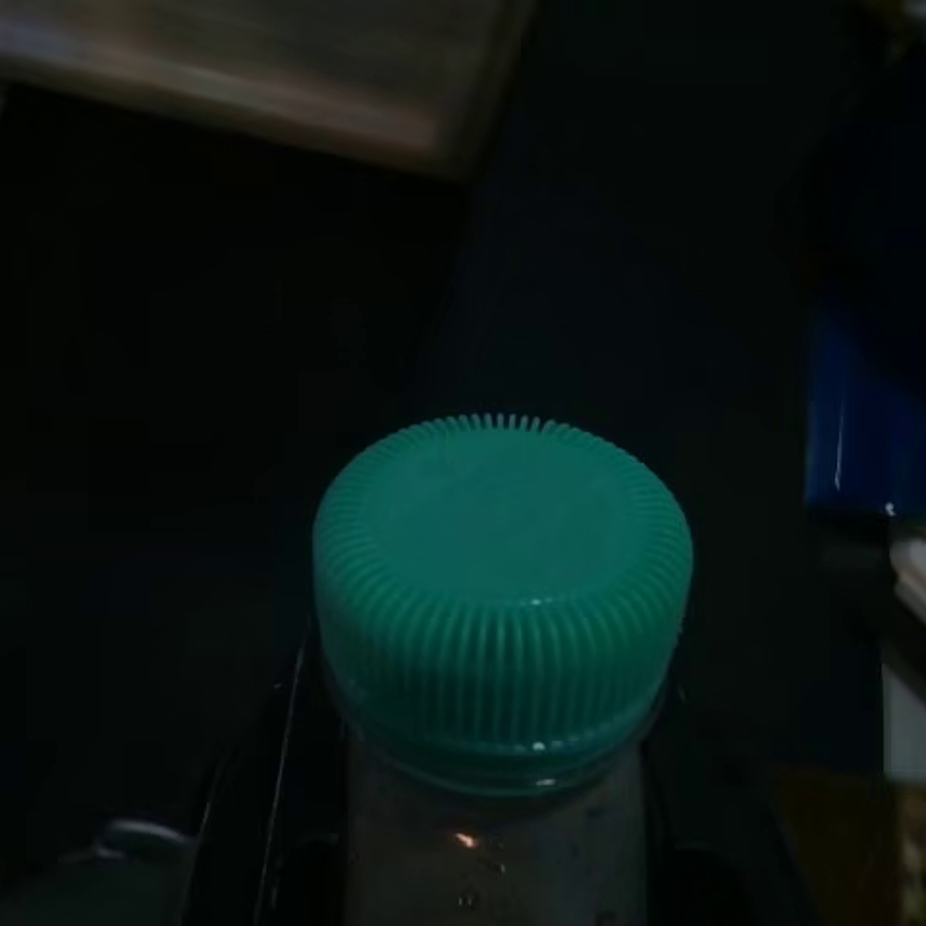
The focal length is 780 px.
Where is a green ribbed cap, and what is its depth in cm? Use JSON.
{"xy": [506, 558], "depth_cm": 6.3}
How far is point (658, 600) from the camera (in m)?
0.062
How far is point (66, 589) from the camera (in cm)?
49.6
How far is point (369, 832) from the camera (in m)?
0.069
